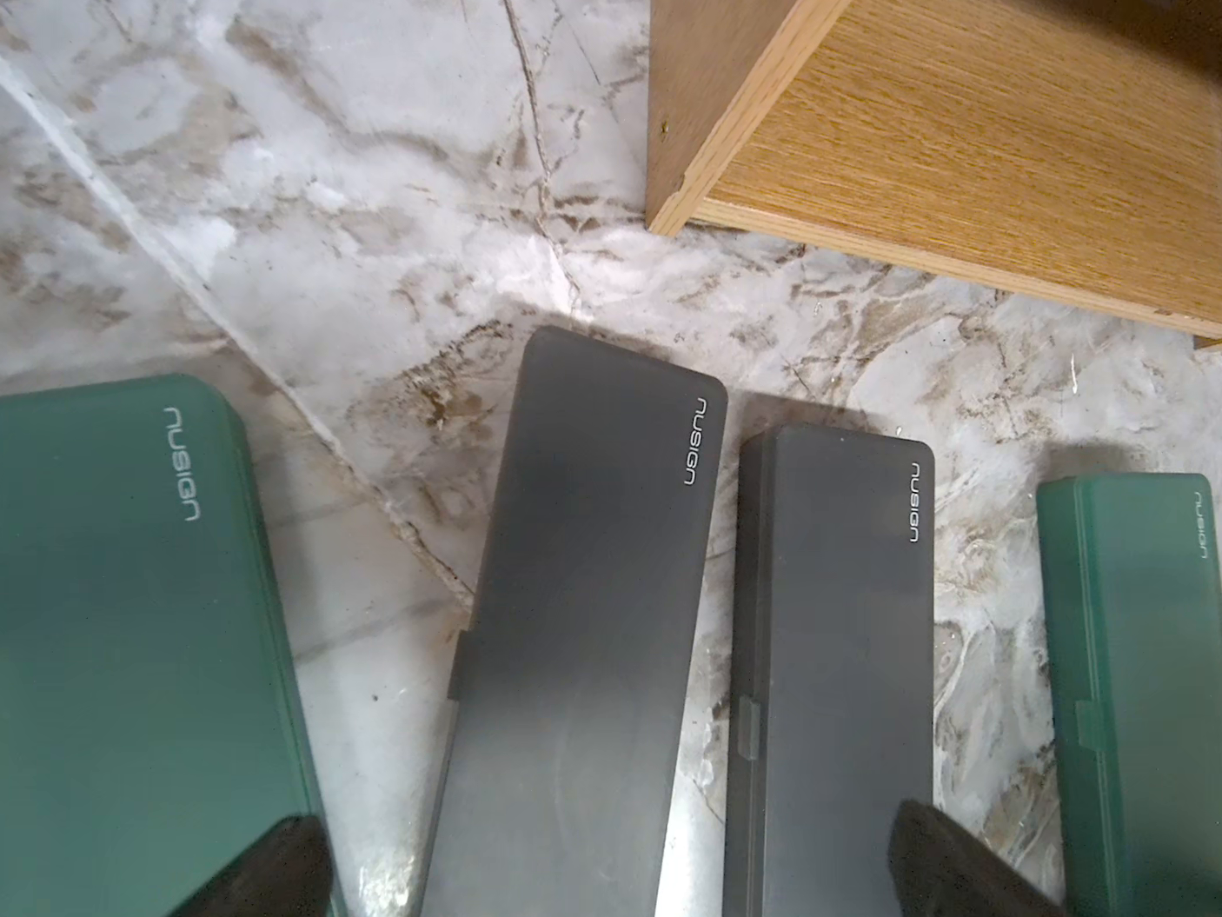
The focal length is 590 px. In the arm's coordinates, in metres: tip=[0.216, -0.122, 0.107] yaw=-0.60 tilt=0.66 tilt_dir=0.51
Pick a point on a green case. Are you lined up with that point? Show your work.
Green case: at (1127, 541)
Going straight down, the gripper lands at: (524, 730)
Gap right in the picture ≈ 0.251 m
Gap up in the picture ≈ 0.056 m
Picture right, in the arm's axes = (cos(yaw), sin(yaw)) = (cos(-0.60), sin(-0.60)) = (0.825, -0.565)
Picture up, in the arm's axes = (-sin(yaw), cos(yaw)) = (0.565, 0.825)
Move = gap right × picture right + gap up × picture up = 0.251 × (0.825, -0.565) + 0.056 × (0.565, 0.825) = (0.239, -0.096) m
Target = tip + move = (0.216, -0.122) + (0.239, -0.096) = (0.455, -0.218) m
Distance to move = √(0.239² + (-0.096)²) = 0.258 m
Lined up (within 0.02 m)? 0.258 ≥ 0.02, so no
